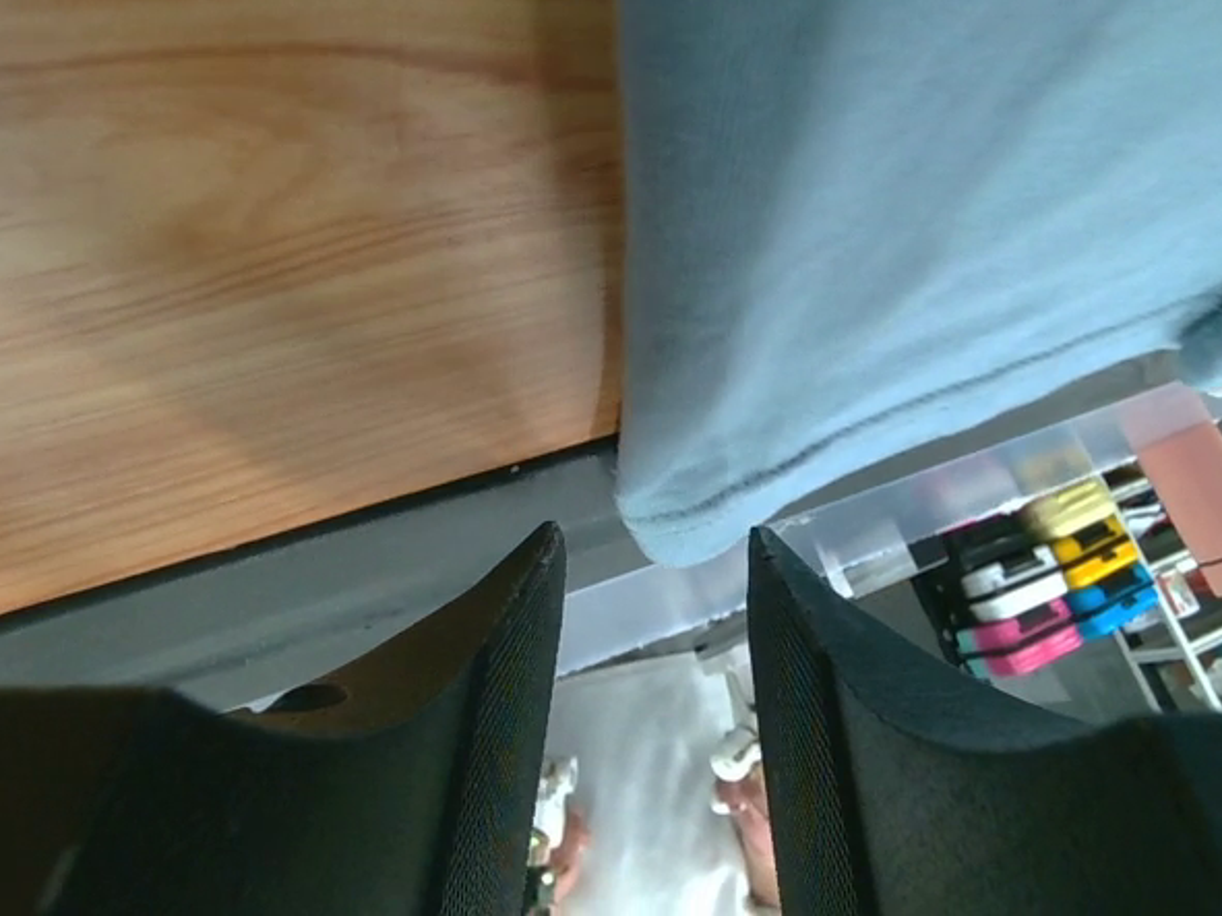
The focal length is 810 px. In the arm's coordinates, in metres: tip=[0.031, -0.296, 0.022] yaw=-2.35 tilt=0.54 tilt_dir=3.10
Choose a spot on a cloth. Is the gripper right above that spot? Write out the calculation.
Cloth: pixel (956, 170)
Going straight down, the gripper lands at: (645, 516)
Gap right in the image ≈ 0.039 m
Gap up in the image ≈ 0.076 m
Image right, in the arm's axes = (cos(yaw), sin(yaw)) = (cos(-2.35), sin(-2.35)) = (-0.703, -0.711)
Image up, in the arm's axes = (-sin(yaw), cos(yaw)) = (0.711, -0.703)
Move = gap right * image right + gap up * image up = 0.039 * (-0.703, -0.711) + 0.076 * (0.711, -0.703) = (0.027, -0.081) m
Goal = tip + move = (0.031, -0.296) + (0.027, -0.081) = (0.058, -0.377) m
Length of the move = sqrt(0.027^2 + (-0.081)^2) = 0.085 m
Lined up (within 0.02 m)? 0.085 >= 0.02, so no
